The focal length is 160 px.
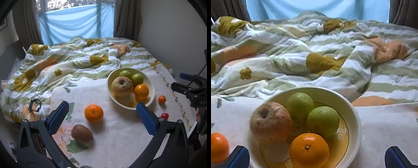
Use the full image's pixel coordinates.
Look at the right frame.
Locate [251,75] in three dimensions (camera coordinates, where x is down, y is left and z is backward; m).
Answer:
(-0.047, 0.296, -0.726)

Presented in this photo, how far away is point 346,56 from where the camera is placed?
0.770m

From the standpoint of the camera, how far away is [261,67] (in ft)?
2.421

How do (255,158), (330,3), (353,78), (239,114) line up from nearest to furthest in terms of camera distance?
(255,158)
(239,114)
(353,78)
(330,3)

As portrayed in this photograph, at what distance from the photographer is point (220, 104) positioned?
373 millimetres

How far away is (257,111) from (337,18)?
107.7cm

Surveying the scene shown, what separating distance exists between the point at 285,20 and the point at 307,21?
0.256 meters

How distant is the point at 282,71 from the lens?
0.735 metres

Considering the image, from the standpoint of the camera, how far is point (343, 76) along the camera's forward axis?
56.3cm

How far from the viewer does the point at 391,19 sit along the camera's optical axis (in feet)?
3.880

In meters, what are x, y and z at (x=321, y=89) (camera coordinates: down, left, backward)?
(0.010, -0.013, -0.320)

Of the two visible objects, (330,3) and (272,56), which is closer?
(272,56)

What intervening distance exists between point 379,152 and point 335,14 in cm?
133.9

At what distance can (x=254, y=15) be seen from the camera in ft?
4.754

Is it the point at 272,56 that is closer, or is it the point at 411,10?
the point at 272,56

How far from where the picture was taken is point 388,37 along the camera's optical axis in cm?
90.0

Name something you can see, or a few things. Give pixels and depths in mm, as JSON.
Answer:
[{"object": "floral cloth", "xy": [408, 132], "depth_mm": 256}, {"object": "blotchy apple", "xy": [270, 121], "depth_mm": 229}]

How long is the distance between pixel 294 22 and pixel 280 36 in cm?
28.9
